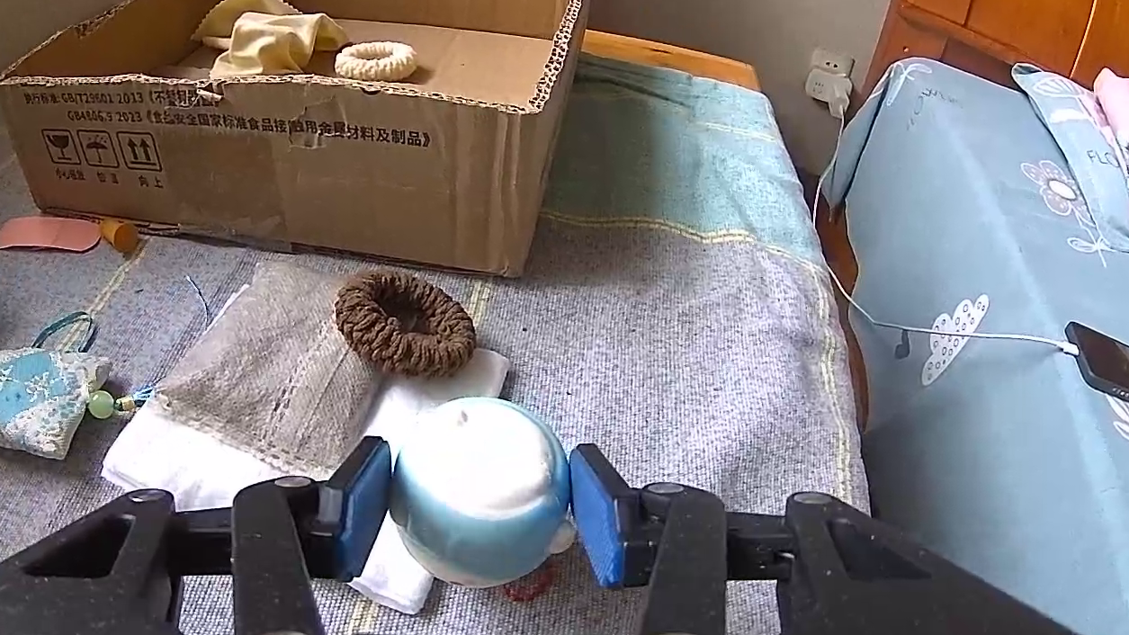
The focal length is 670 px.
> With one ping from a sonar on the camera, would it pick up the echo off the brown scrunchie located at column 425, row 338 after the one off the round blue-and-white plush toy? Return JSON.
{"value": "yes"}
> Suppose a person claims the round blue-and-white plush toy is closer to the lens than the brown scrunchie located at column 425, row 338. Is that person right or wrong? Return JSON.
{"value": "right"}
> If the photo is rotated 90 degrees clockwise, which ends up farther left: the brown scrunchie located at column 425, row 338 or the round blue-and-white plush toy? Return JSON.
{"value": "the round blue-and-white plush toy"}
